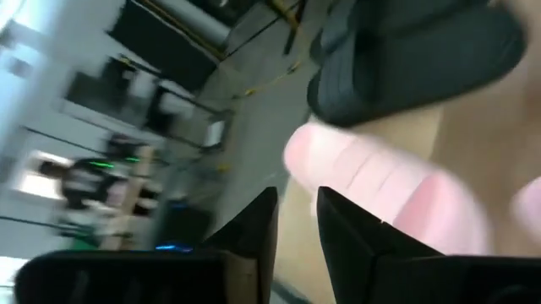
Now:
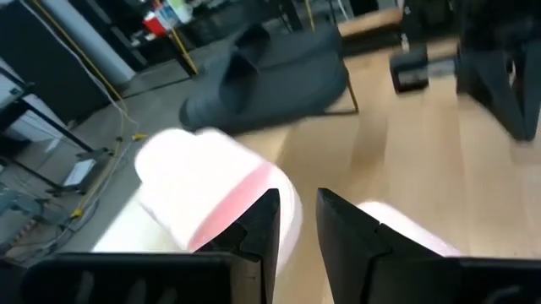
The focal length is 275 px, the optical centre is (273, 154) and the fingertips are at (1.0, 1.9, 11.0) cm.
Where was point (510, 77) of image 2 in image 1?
out of view
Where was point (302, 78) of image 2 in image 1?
[452, 43]
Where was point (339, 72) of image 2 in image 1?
[514, 33]
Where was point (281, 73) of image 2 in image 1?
[418, 37]
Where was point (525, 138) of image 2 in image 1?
out of view
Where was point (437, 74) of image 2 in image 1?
out of view
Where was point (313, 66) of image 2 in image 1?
[464, 22]
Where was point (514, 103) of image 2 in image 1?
out of view
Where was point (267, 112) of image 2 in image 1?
[414, 95]
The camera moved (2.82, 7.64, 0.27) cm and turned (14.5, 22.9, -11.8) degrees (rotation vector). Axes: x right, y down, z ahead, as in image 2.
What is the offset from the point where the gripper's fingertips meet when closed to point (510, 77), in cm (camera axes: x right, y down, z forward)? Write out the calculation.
Same point in image 1: out of view, so can't triangulate
Depth by eye: about 23.0 cm
Right of the camera: about 20.2 cm
Down from the camera: about -6.6 cm
Offset = (right, down, depth) - fingertips = (20.2, -6.6, 23.0) - (1.0, 1.9, 11.0) = (19.2, -8.5, 12.0) cm
Between the fingers? no
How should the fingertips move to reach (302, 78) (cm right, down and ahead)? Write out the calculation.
Same point in image 1: (452, 43)
Lens distortion: small
Corrected for the turn = (452, 43) rotated by (-14.5, -22.9, 11.8) degrees = (326, 149)
Parallax in y = 149 - 78 = 71 px
Pixels from centre = 149 - 154 = -5 px
Depth = (focal length * move down - pixels from centre * move ahead) / parallax = (275 * 7.64 - (-5) * 0.27) / 71 = (2101 - (-1.35)) / 71 = 2102.35 / 71 = 29.6 cm
Right of the camera = (x - centre x) * depth / focal length = (302 - 273) * 29.6 / 275 = 3.1 cm
Down from the camera = (y - centre y) * depth / focal length = (78 - 154) * 29.6 / 275 = -8.2 cm
Offset = (right, down, depth) - fingertips = (3.1, -8.2, 29.6) - (1.0, 1.9, 11.0) = (2.1, -10.1, 18.6) cm
Between the fingers? no
